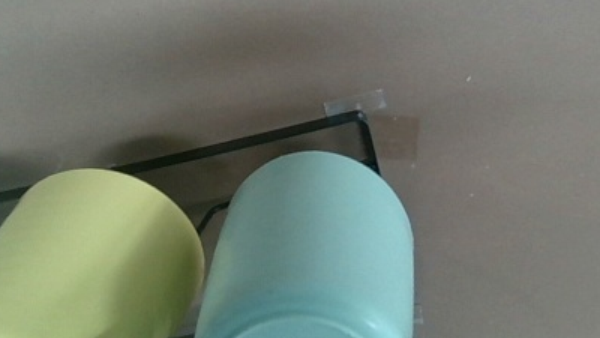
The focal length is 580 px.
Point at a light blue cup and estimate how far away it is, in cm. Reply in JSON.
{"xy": [303, 332], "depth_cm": 13.4}
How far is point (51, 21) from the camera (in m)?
0.27
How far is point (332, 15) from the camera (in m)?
0.28
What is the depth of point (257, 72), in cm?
28.3
